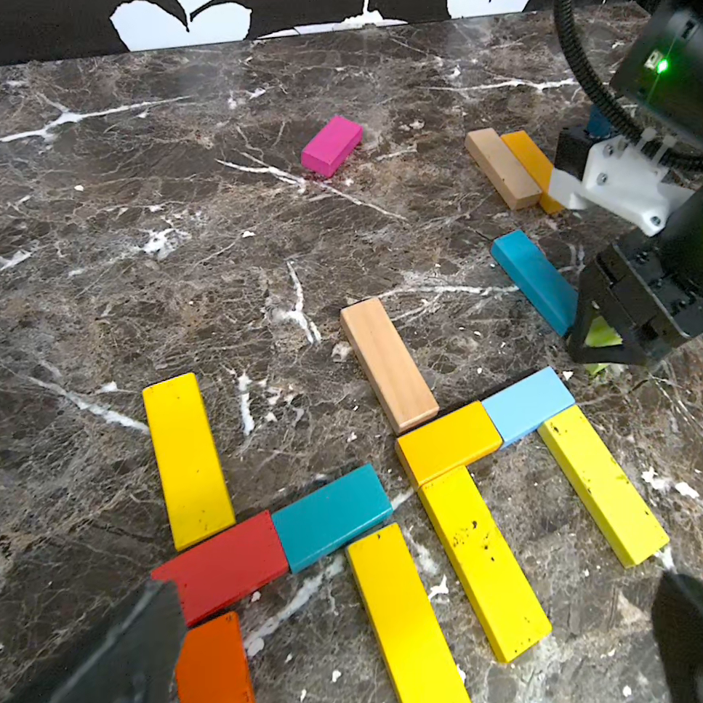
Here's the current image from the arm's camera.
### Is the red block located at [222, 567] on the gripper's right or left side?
left

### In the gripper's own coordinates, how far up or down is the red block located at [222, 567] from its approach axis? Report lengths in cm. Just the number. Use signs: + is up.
-12.3

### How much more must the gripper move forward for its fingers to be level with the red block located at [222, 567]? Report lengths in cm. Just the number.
10.2

